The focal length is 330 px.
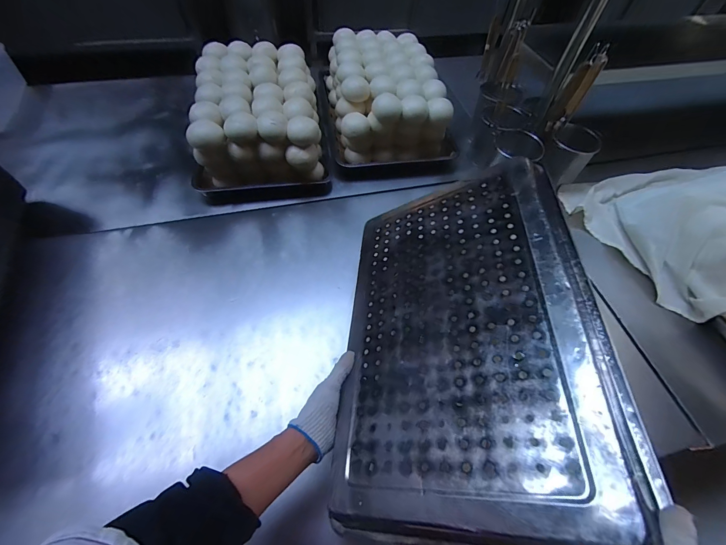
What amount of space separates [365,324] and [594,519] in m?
0.37

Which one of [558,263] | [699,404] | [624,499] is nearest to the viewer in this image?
[624,499]

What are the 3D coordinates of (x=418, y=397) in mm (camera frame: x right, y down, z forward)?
(74, 167, 435)

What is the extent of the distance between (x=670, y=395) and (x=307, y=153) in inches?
40.38

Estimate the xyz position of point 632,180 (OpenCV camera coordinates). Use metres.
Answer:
(0.898, -0.307, 1.090)

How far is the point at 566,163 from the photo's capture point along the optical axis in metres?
0.97

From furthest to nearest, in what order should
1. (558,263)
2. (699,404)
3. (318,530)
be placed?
(699,404), (318,530), (558,263)

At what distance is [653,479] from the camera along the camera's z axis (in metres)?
0.31

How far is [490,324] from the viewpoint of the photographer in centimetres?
43.4

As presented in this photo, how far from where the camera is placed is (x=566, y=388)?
351 mm

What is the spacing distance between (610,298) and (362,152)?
81.7 cm

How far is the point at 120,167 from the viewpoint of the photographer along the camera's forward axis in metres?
1.02

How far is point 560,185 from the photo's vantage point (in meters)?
1.03

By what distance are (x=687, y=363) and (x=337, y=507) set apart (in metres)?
0.90

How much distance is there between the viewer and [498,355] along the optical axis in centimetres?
40.6

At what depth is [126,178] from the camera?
38.67 inches

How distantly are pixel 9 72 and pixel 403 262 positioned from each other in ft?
5.85

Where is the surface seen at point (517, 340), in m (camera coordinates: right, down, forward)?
(0.191, 0.084, 0.404)

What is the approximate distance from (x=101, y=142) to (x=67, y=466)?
1.00 meters

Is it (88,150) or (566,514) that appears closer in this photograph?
(566,514)

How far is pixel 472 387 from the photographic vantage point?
403 mm

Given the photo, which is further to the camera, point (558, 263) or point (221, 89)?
point (221, 89)
